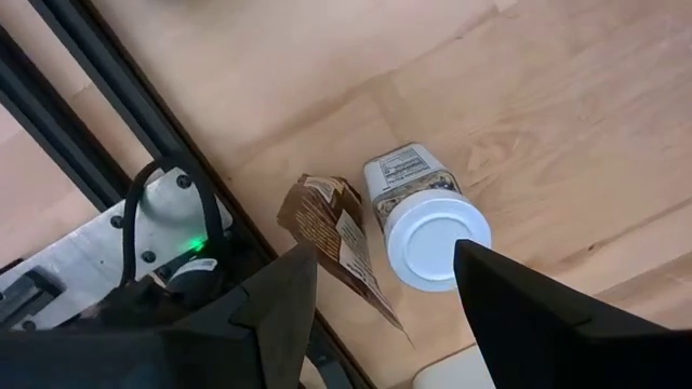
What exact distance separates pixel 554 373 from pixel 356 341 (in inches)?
10.01

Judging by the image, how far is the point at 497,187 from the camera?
25.3 cm

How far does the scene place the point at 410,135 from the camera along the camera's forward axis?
23.8 cm

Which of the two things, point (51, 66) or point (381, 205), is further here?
point (51, 66)

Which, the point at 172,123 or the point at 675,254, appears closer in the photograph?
the point at 172,123

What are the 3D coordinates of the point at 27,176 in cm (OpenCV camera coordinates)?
(-21.0, -1.4, 22.6)

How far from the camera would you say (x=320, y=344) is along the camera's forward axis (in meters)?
0.27

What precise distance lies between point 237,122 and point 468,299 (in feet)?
0.62

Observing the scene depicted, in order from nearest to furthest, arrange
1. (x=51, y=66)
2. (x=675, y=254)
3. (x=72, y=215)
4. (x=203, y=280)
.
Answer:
(x=203, y=280) < (x=51, y=66) < (x=72, y=215) < (x=675, y=254)

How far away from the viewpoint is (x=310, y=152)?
0.785 ft

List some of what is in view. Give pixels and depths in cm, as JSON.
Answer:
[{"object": "sachet", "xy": [332, 238], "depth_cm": 15.4}, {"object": "white-lidded jar", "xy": [425, 216], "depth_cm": 14.4}]

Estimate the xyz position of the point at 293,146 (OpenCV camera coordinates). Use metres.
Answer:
(-0.037, -0.035, 0.237)

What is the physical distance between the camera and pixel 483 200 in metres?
0.26

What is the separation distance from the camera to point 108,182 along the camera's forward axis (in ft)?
0.72

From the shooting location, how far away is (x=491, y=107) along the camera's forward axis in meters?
0.23

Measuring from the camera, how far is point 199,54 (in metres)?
0.22

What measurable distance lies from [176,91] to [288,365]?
0.665 ft

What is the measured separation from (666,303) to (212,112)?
0.39 m
